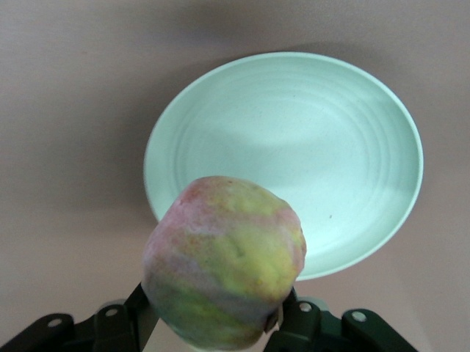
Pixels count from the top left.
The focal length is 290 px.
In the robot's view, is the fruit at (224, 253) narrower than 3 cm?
No
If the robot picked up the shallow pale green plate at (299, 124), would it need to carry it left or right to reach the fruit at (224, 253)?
left
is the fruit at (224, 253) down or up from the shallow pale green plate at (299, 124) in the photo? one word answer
down
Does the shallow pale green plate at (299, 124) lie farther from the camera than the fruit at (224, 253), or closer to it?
farther
